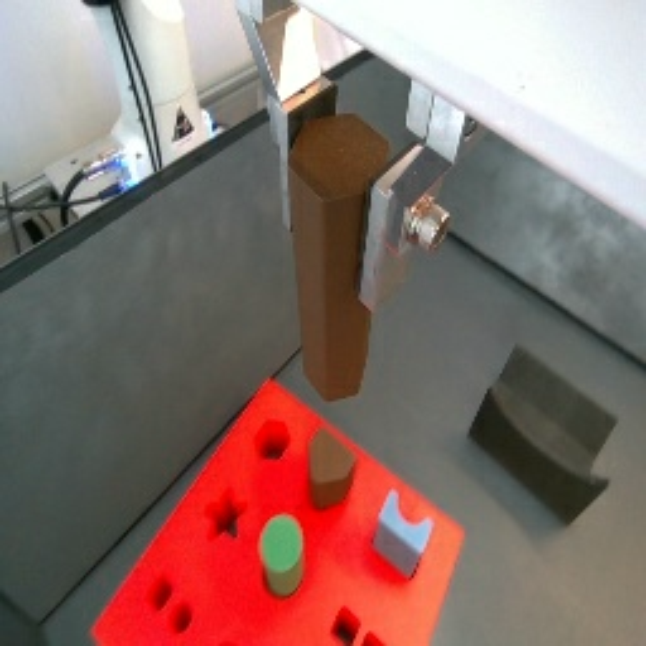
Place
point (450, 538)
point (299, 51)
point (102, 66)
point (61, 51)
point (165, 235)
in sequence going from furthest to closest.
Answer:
point (102, 66) → point (61, 51) → point (165, 235) → point (450, 538) → point (299, 51)

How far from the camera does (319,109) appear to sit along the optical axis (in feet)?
0.450

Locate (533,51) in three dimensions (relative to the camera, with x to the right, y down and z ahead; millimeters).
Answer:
(36, -34, 65)

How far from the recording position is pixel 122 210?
1.359 feet

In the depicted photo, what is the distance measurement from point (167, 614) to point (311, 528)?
5.12 inches

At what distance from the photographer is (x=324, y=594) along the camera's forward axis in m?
0.332

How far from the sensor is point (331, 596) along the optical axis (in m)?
0.331

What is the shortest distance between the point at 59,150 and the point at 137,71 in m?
0.393

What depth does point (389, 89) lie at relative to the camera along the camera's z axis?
610 millimetres

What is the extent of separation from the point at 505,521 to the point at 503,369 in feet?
0.467

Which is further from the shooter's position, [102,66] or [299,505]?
[102,66]

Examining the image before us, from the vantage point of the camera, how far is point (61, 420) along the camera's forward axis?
0.368 m

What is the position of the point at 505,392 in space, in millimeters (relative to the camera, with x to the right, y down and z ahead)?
(235, 62, 485)

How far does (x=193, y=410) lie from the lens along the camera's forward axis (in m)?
0.439

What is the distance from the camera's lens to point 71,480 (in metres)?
0.372

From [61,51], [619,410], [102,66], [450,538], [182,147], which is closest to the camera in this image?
[450,538]

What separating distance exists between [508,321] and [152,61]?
1.834ft

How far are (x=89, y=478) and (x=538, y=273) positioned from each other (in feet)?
1.968

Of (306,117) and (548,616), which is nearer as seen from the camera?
(306,117)

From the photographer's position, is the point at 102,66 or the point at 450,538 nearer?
the point at 450,538

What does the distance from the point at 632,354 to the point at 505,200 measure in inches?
9.00

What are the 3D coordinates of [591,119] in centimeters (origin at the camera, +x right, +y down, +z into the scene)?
(4.3, -2.4, 6.1)

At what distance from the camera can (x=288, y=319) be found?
20.04 inches
